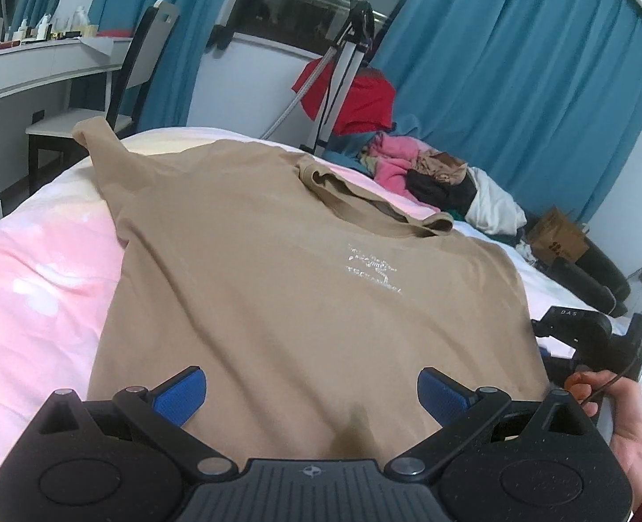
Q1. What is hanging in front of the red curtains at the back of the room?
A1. The curtains at the back of the room are blue, not red.

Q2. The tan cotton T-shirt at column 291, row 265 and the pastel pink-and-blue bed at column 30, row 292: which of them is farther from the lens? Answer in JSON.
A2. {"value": "tan cotton T-shirt"}

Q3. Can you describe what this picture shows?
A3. A tan shirt is spread out on a pastel bed in front of a black gripper with blue pads, with a hand holding a device at the right, a pile of clothes behind, and a desk and chair at the upper left.

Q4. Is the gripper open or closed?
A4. It is open.

